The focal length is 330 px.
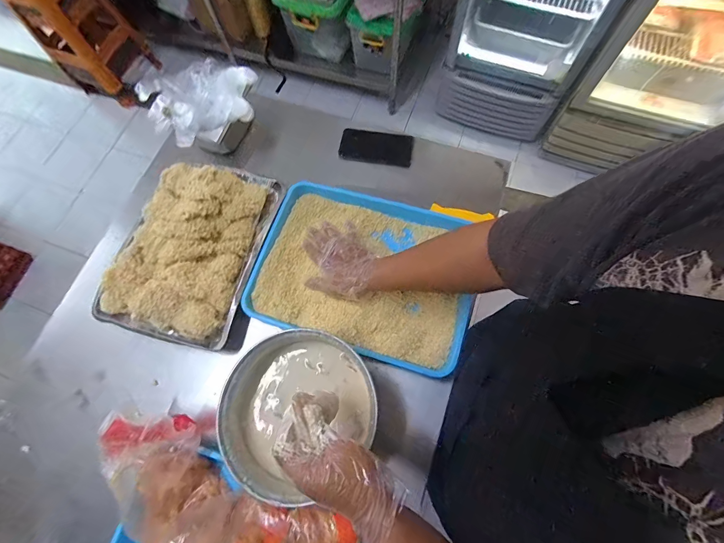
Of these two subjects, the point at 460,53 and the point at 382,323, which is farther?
the point at 460,53

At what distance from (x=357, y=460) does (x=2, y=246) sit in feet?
6.35

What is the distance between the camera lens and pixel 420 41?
1488 mm

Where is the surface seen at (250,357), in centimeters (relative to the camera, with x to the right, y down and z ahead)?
(-17.5, 13.5, 52.0)

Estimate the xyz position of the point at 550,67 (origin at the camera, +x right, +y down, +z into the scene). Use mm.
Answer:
(743, -806, 1309)

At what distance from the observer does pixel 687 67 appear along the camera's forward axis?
117.1 cm

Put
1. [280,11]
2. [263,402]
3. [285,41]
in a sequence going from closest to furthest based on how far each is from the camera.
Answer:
[263,402], [280,11], [285,41]

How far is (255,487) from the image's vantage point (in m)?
0.46

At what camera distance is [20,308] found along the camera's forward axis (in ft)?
4.96

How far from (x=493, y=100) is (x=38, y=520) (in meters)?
1.94

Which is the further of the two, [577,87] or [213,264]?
[577,87]

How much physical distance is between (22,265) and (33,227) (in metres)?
0.36

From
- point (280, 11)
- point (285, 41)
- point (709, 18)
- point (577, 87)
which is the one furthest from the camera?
point (285, 41)

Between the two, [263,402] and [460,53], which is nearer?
[263,402]

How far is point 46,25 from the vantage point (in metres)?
1.51

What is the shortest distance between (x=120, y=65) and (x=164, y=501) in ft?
7.11

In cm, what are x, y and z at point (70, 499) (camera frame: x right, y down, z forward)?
(-52.4, 41.0, 59.6)

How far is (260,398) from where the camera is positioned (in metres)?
0.56

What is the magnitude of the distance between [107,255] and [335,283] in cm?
50.6

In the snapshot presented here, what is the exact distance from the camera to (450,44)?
4.746ft

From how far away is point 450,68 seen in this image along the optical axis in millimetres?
1513

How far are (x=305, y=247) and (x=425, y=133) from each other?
146.8 centimetres

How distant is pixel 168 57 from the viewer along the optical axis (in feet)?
6.48
